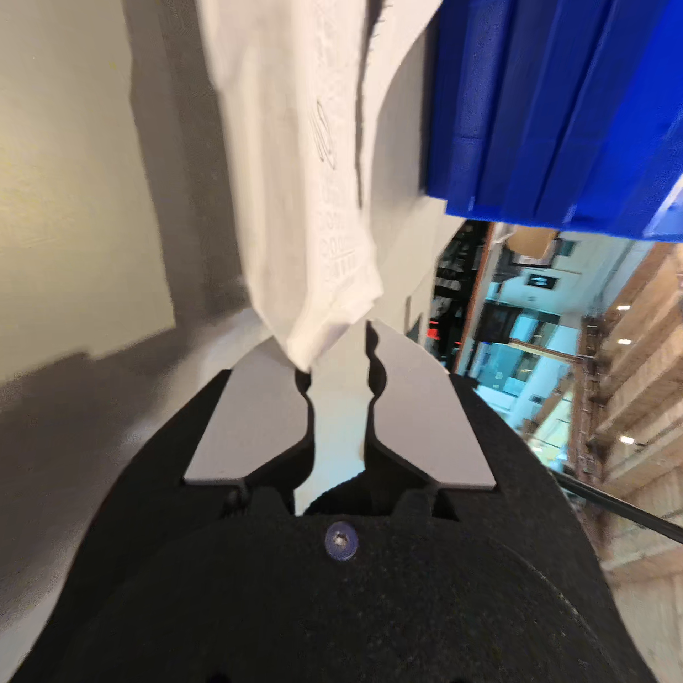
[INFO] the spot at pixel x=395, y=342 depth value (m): 0.11
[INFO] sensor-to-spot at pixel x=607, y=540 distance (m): 4.31
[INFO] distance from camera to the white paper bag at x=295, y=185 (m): 0.07
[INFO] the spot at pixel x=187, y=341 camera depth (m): 0.12
